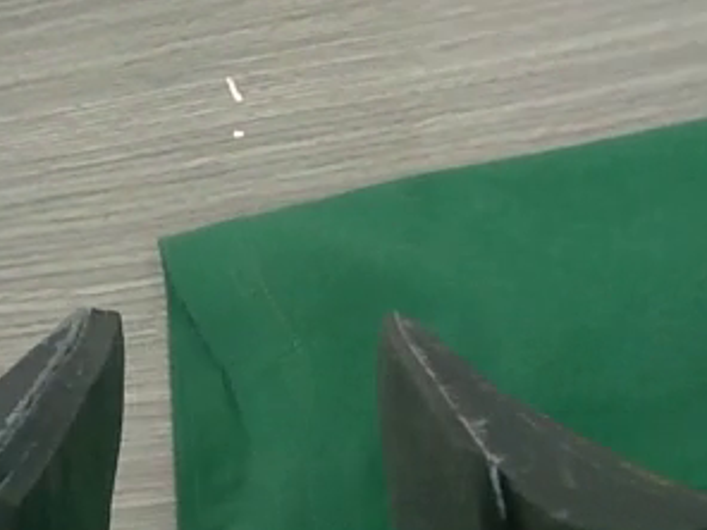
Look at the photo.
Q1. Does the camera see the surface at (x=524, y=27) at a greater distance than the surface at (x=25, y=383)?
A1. yes

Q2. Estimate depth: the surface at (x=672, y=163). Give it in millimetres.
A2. Close to 273 millimetres.

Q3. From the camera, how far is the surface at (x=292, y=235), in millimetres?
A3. Approximately 280 millimetres.

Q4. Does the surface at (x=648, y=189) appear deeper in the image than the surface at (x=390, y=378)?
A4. yes

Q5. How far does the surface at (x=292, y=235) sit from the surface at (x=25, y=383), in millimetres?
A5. Somewhere around 170 millimetres.

